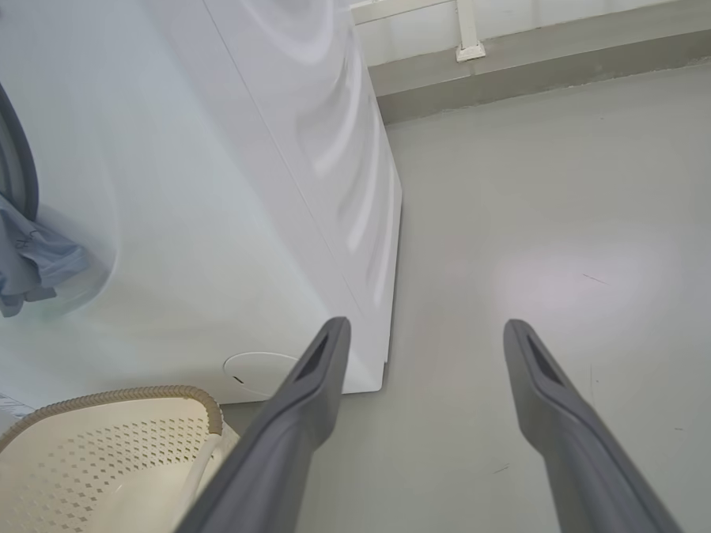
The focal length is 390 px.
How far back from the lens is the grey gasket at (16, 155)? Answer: Around 272 mm.
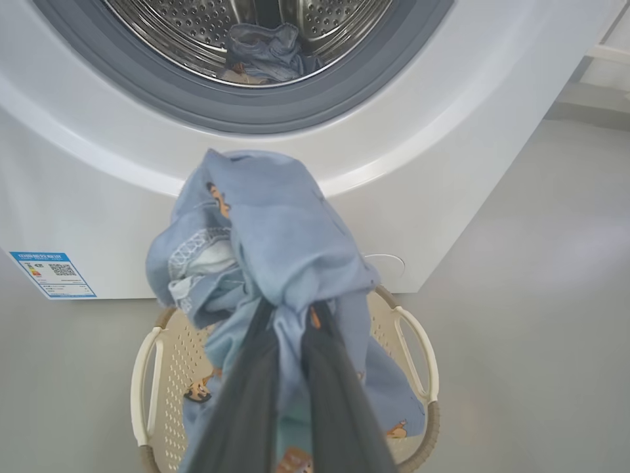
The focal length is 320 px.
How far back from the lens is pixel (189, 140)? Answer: Around 286 mm.
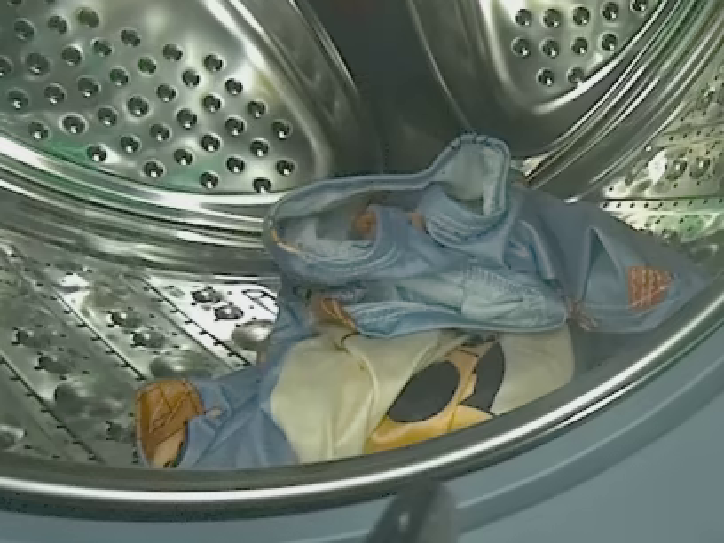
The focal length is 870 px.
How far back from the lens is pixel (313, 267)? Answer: Around 359 mm.
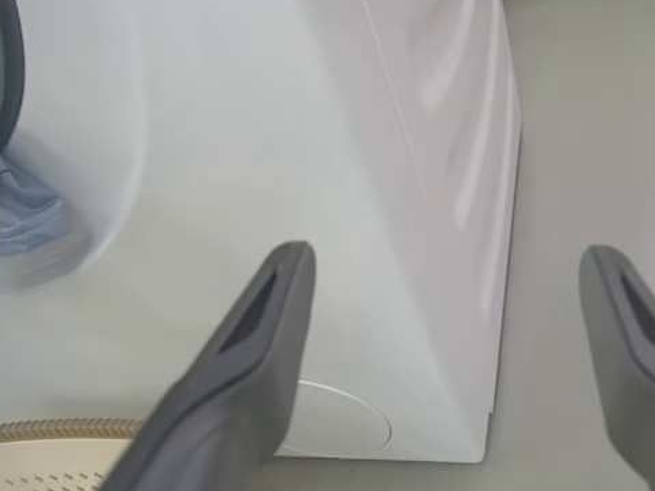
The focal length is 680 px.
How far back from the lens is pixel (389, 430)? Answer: Around 434 mm.
